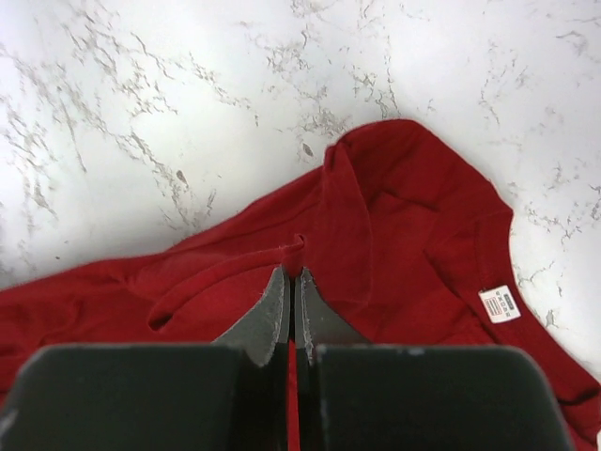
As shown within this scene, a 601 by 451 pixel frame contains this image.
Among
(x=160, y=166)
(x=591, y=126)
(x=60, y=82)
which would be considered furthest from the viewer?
(x=60, y=82)

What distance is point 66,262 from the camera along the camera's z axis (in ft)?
1.328

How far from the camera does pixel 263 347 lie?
7.5 cm

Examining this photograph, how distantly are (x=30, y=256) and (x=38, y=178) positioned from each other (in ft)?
0.302

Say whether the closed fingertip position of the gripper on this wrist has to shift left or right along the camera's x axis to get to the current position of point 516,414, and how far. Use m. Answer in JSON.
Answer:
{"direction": "right", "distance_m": 0.020}

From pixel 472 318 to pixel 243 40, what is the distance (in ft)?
0.995

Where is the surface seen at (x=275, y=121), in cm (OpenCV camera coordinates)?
(-2.0, -9.2, 32.4)

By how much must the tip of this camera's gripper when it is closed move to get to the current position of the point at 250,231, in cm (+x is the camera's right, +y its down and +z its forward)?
(-4.0, -1.6, 17.3)

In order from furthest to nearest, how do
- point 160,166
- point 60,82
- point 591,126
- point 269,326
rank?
point 60,82 > point 160,166 > point 591,126 > point 269,326

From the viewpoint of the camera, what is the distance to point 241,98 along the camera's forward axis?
1.089 feet

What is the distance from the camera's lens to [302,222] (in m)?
0.311

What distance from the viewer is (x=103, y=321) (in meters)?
0.334

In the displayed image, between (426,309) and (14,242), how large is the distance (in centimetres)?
45.9

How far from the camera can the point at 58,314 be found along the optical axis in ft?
1.140

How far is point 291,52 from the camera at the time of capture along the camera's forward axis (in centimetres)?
31.6

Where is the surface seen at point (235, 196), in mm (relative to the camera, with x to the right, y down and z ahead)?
(-58, -27, 339)

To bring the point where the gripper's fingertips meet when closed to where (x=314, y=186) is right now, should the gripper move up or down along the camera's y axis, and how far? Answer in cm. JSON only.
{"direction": "up", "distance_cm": 5.4}

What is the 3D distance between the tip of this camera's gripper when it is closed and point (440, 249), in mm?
176

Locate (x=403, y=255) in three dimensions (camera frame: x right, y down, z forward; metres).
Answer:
(0.082, 0.023, 0.289)

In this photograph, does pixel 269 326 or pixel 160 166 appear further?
pixel 160 166

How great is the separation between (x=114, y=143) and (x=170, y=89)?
3.32 inches

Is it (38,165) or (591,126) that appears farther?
(38,165)

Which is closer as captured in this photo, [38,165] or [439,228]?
[439,228]

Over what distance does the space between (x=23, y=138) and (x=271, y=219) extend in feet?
1.048

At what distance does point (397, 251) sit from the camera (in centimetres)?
28.9

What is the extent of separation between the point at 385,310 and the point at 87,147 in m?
0.343

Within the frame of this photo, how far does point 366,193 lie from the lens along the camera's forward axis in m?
0.295
